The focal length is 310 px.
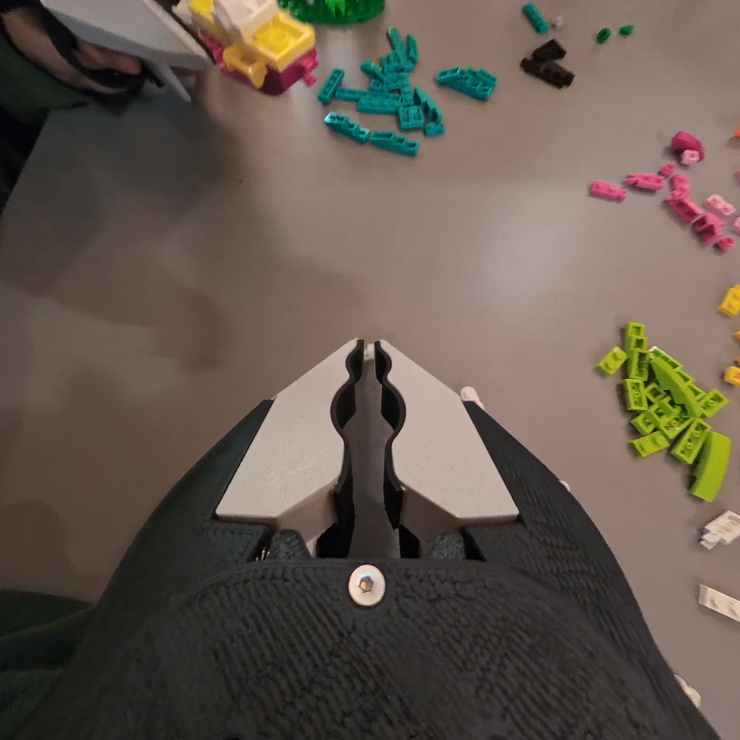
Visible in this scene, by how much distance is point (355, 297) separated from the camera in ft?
0.588

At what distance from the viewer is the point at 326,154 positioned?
0.692ft

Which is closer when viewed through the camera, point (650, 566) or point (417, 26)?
point (650, 566)

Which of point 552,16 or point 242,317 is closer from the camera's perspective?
point 242,317

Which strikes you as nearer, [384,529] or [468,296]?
[384,529]

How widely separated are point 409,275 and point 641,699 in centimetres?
17.5

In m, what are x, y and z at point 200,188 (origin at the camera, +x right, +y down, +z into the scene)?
(-0.109, -0.117, 0.200)

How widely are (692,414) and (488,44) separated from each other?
30.3 cm

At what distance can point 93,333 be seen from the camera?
6.67 inches

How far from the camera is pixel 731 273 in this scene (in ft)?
0.617

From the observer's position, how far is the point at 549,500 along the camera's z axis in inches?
2.64

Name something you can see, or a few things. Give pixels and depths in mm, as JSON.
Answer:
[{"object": "grey table", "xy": [280, 260], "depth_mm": 185}]

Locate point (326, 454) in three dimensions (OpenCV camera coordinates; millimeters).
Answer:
(-11, 21, 78)

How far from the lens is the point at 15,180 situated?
207 millimetres

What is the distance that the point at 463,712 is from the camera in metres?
0.038

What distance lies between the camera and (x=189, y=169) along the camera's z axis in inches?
8.06

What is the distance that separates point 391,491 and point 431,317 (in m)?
0.122

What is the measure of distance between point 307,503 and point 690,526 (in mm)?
188
